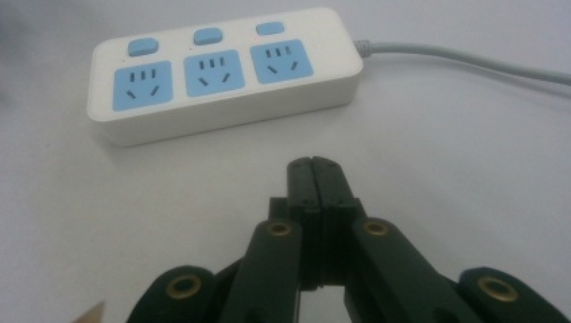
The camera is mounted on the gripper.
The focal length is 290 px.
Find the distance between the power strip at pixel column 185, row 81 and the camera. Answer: About 17.5 centimetres
